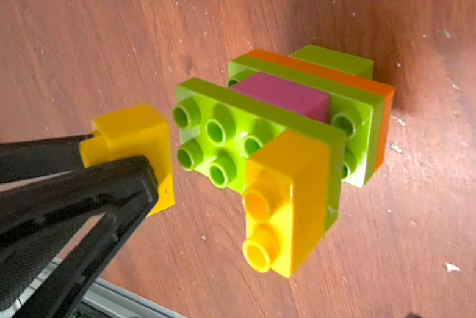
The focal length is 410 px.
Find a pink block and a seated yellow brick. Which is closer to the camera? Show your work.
Pink block: at (269, 88), depth ~ 14.4 cm
Seated yellow brick: at (285, 190), depth ~ 10.2 cm
Comparison: 10.2 < 14.4
Closer: seated yellow brick
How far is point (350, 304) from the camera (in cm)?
22.6
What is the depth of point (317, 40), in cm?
18.1
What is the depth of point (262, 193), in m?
0.104
